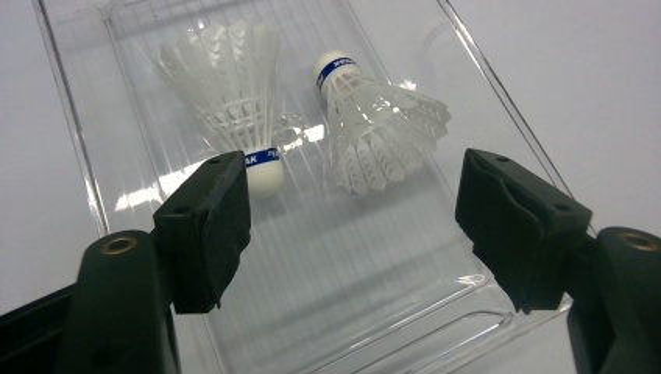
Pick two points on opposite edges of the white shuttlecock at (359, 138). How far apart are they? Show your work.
Physical size ≈ 5.6 cm
Edges: (337, 182), (388, 84)
Apparent size = √((388 - 337)² + (182 - 84)²) = 110 px
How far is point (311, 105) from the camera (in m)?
0.210
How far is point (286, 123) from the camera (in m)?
0.205
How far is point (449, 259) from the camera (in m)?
0.190
